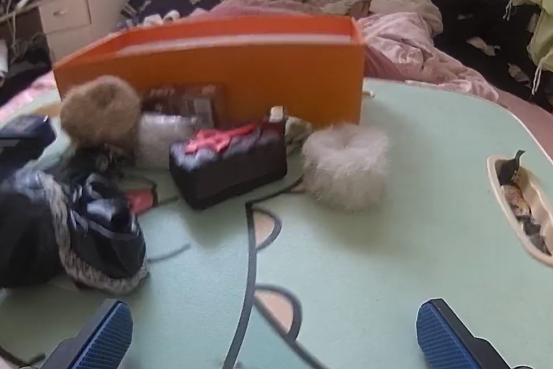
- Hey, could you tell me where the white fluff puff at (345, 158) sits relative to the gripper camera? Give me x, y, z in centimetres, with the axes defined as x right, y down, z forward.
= 3.5, -2.1, 16.1
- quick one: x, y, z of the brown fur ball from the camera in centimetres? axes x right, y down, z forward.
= -10.0, -5.3, 17.7
